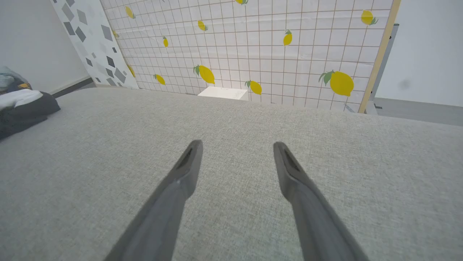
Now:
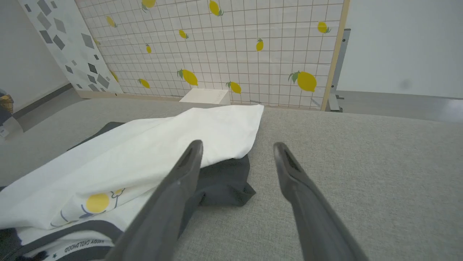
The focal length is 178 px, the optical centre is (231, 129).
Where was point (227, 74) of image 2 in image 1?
[248, 72]
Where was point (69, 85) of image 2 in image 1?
[90, 78]
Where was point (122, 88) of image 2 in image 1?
[138, 84]
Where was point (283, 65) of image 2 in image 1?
[314, 63]
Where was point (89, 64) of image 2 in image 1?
[108, 57]
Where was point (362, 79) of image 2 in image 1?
[408, 86]
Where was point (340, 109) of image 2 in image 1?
hidden
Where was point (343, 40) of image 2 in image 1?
[390, 37]
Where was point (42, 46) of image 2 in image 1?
[65, 38]
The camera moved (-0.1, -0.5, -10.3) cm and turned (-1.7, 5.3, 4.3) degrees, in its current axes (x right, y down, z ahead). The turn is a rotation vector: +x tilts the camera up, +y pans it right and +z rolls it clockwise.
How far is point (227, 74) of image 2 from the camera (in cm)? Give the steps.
Same point in image 1: (248, 72)
Lens distortion: small
Without the rotation = (248, 72) rotated by (1.7, -5.3, -4.3) degrees = (227, 66)
Parallax in y = 66 - 74 = -8 px, too small to triangulate
Depth by eye ≈ 89.4 cm
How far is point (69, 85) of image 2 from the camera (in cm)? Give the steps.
Same point in image 1: (90, 78)
Lens distortion: too large to triangulate
Depth by eye ≈ 165.2 cm
